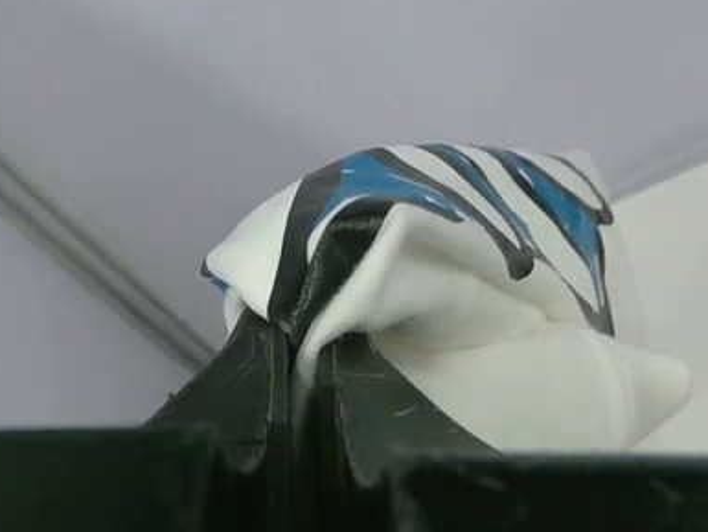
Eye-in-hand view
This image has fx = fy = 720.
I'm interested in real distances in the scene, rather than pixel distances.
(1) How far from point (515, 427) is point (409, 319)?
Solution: 35 millimeters.
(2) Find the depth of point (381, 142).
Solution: 679 millimeters.
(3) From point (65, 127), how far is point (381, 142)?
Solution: 286 millimeters.
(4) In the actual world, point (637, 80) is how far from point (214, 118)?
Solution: 402 millimeters.
